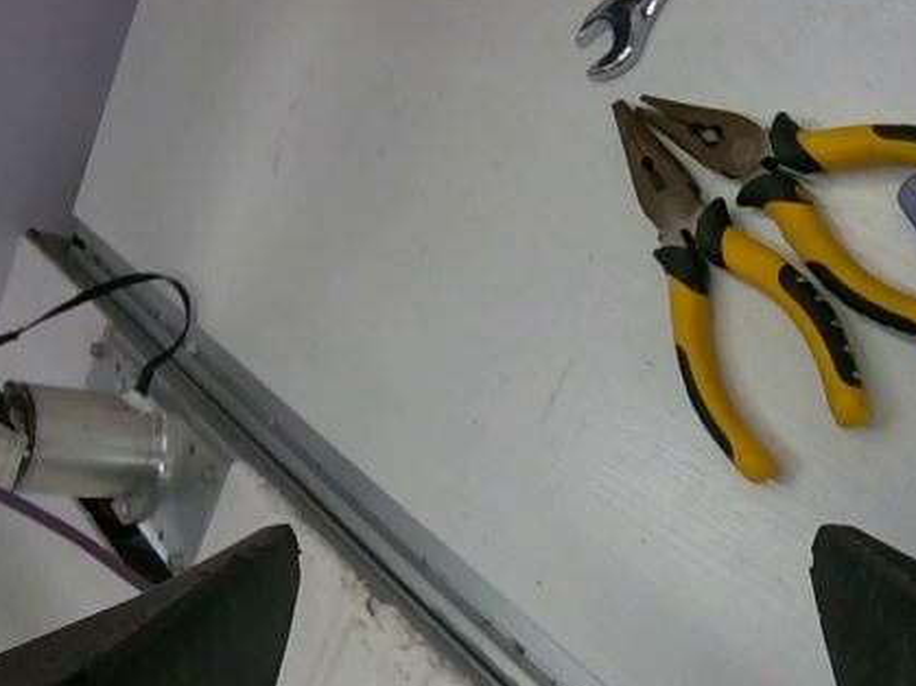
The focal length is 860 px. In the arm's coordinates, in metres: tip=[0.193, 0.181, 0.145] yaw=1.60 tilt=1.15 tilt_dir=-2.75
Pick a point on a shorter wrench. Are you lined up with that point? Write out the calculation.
Shorter wrench: at (626, 14)
Going straight down, the gripper lands at: (865, 553)
Error right in the image ~ -0.077 m
Error up in the image ~ 0.218 m
Image right, in the arm's axes = (cos(yaw), sin(yaw)) = (cos(1.60), sin(1.60)) = (-0.029, 1.000)
Image up, in the arm's axes = (-sin(yaw), cos(yaw)) = (-1.000, -0.029)
Move = error right * image right + error up * image up = -0.077 * (-0.029, 1.000) + 0.218 * (-1.000, -0.029) = (-0.216, -0.083) m
Goal = tip + move = (0.193, 0.181) + (-0.216, -0.083) = (-0.023, 0.098) m
Distance to move = sqrt((-0.216)**2 + (-0.083)**2) = 0.231 m
Lined up (within 0.02 m)? 0.231 >= 0.02, so no
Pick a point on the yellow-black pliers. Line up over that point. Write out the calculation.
Yellow-black pliers: at (733, 145)
Going straight down, the gripper lands at: (865, 553)
Error right in the image ~ -0.031 m
Error up in the image ~ 0.144 m
Image right, in the arm's axes = (cos(yaw), sin(yaw)) = (cos(1.60), sin(1.60)) = (-0.029, 1.000)
Image up, in the arm's axes = (-sin(yaw), cos(yaw)) = (-1.000, -0.029)
Move = error right * image right + error up * image up = -0.031 * (-0.029, 1.000) + 0.144 * (-1.000, -0.029) = (-0.143, -0.035) m
Goal = tip + move = (0.193, 0.181) + (-0.143, -0.035) = (0.050, 0.146) m
Distance to move = sqrt((-0.143)**2 + (-0.035)**2) = 0.147 m
Already lined up (within 0.02 m)? 0.147 >= 0.02, so no
